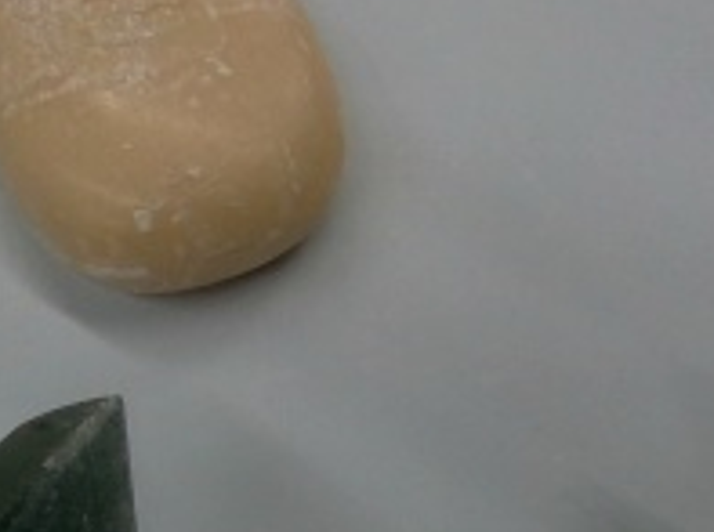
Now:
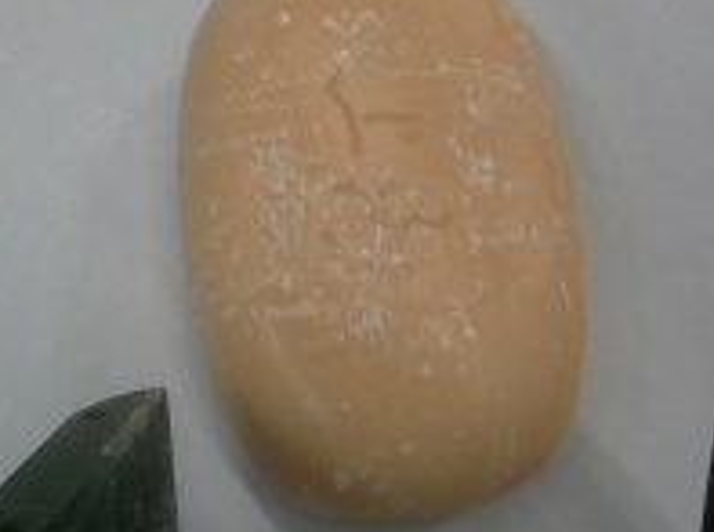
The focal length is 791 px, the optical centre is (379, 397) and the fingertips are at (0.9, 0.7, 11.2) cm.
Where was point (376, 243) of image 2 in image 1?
[127, 27]
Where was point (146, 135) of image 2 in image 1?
out of view
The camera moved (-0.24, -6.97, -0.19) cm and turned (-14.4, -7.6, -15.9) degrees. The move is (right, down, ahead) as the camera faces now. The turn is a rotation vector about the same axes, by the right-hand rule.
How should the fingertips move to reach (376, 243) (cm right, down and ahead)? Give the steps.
In image 1: (127, 27)
Lens distortion: small
Without the rotation = (127, 27) rotated by (14.4, 7.6, 15.9) degrees = (359, -290)
Disparity in y = -290 - 243 = -533 px
Pixels from centre = -290 - 397 = -687 px
Depth = (focal length · move down - pixels from centre · move ahead) / disparity = (791 · (-6.97) - (-687) · (-0.19)) / (-533) = (-5513.27 - 130.53) / (-533) = -5643.8 / (-533) = 10.6 cm
Right of the camera = (x - centre x) · depth / focal length = (376 - 379) · 10.6 / 791 = 0.0 cm
Down from the camera = (y - centre y) · depth / focal length = (243 - 397) · 10.6 / 791 = -2.1 cm
Offset = (right, down, depth) - fingertips = (0.0, -2.1, 10.6) - (0.9, 0.7, 11.2) = (-0.9, -2.8, -0.6) cm
Between the fingers? no
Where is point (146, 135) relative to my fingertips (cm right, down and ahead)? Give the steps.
In image 1: out of view, so can't triangulate
Depth ≈ 13.6 cm
Right of the camera = (x - centre x) · depth / focal length = (146 - 379) · 13.6 / 791 = -4.0 cm
Down from the camera = (y - centre y) · depth / focal length = (135 - 397) · 13.6 / 791 = -4.5 cm
Offset = (right, down, depth) - fingertips = (-4.0, -4.5, 13.6) - (0.9, 0.7, 11.2) = (-4.9, -5.2, 2.4) cm
Between the fingers? no
